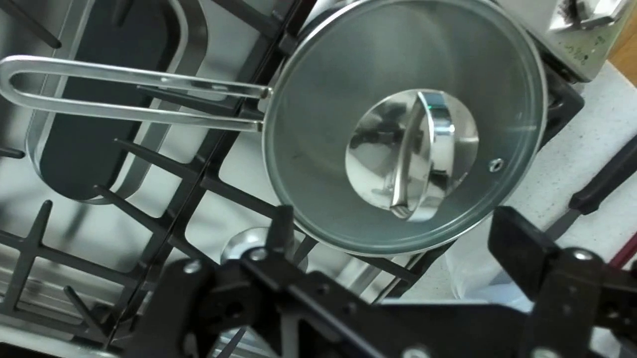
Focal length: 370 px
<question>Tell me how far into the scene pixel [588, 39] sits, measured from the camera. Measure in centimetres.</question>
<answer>33.6</answer>
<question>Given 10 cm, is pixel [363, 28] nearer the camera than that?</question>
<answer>No.</answer>
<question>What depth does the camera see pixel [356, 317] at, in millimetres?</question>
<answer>81</answer>
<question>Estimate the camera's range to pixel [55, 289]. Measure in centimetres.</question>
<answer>43.5</answer>
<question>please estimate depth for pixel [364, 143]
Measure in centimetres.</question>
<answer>22.4</answer>
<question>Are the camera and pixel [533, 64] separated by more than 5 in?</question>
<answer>Yes.</answer>
